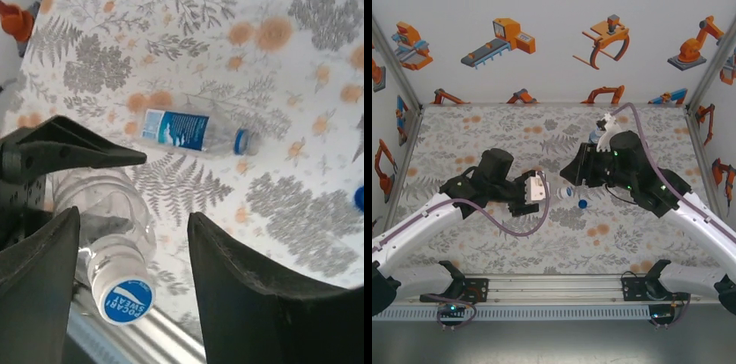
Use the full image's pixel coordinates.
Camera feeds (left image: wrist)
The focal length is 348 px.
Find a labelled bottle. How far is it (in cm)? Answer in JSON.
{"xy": [193, 130], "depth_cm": 40.0}
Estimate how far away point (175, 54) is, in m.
0.493
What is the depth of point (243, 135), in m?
0.385
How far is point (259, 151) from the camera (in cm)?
41.0
